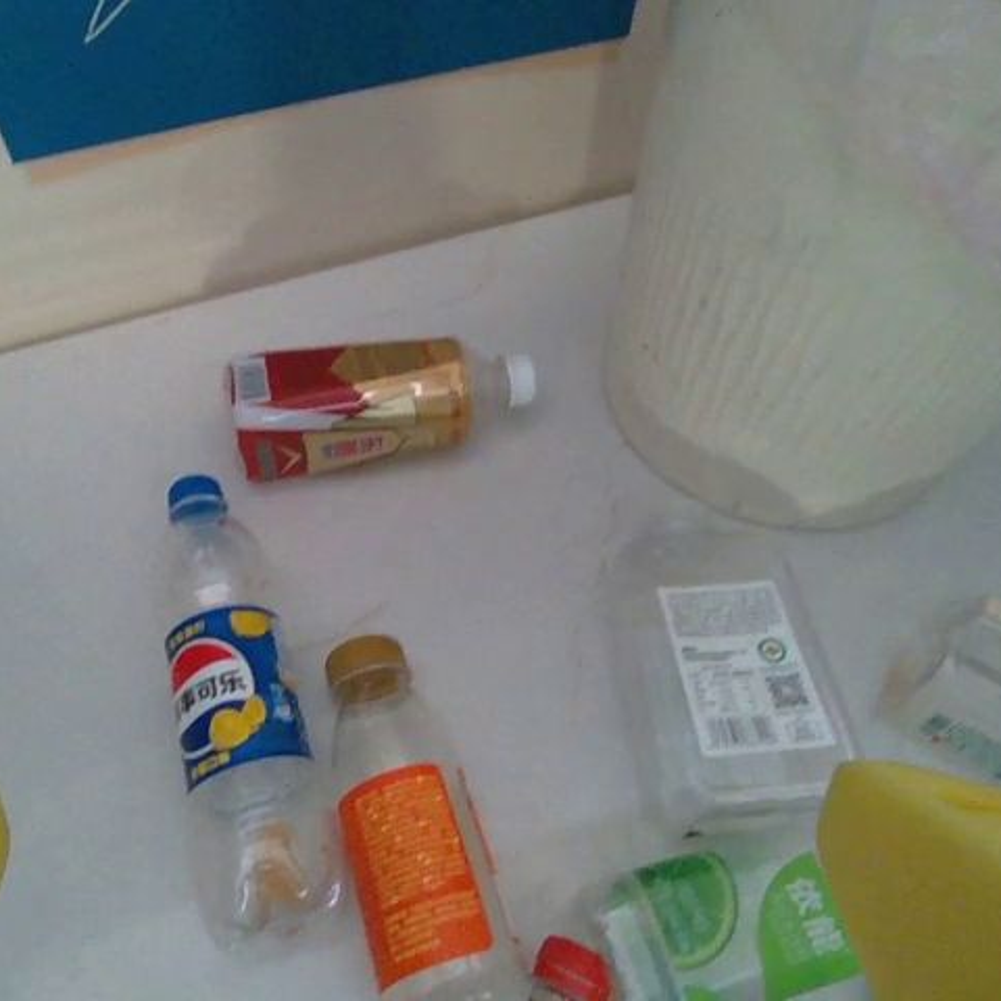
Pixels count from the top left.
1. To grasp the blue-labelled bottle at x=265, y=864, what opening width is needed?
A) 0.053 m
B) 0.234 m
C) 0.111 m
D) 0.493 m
A)
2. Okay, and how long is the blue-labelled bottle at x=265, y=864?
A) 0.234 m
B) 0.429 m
A)
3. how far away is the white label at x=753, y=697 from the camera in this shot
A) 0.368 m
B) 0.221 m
A)
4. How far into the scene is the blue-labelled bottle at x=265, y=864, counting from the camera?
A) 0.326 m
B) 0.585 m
A)
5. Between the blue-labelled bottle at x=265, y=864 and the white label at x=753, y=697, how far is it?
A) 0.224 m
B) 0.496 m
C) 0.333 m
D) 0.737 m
A)
